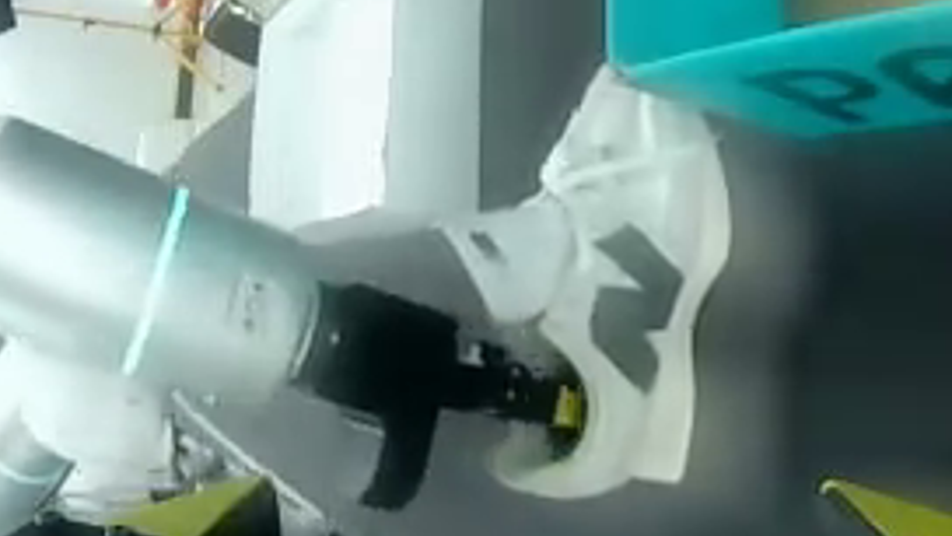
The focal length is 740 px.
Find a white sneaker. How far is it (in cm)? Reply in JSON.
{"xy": [607, 260], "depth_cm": 43.8}
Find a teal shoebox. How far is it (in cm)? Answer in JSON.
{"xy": [708, 26], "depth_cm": 36.7}
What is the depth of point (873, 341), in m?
0.379
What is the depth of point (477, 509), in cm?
64.8
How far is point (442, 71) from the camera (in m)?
0.653
